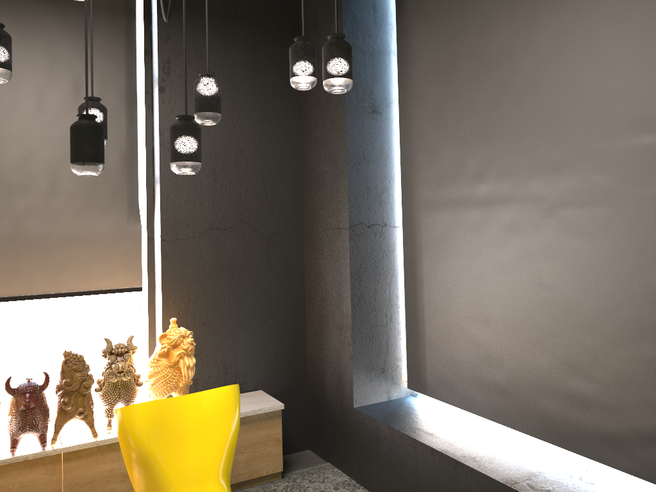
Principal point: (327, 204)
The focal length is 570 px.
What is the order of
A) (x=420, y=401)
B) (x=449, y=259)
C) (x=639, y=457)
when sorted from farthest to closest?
(x=420, y=401) > (x=449, y=259) > (x=639, y=457)

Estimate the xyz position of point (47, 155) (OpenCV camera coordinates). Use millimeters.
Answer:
(-1880, -332, 3793)

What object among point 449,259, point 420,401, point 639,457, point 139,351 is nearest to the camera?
point 639,457

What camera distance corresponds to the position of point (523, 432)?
3103 mm

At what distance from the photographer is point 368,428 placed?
3674 millimetres

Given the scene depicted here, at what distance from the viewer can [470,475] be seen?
9.37 feet

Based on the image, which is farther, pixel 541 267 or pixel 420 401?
pixel 420 401

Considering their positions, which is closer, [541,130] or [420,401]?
[541,130]

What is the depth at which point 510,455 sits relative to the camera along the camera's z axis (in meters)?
2.98

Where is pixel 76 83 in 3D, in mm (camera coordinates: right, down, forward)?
(-1732, -836, 3904)

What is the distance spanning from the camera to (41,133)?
12.4 ft

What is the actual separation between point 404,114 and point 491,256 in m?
1.25

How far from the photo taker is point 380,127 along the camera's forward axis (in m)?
4.04

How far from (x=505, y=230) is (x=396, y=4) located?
6.20 ft

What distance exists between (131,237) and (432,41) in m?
2.48

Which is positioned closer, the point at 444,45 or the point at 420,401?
the point at 444,45

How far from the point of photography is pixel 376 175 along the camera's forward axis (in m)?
4.00

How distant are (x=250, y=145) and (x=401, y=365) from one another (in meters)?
1.96

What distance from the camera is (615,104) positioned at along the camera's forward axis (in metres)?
2.62

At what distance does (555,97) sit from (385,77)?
4.71 ft

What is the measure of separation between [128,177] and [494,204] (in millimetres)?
2520

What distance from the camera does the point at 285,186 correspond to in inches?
173

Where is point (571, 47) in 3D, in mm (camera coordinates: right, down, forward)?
(1215, -783, 2824)
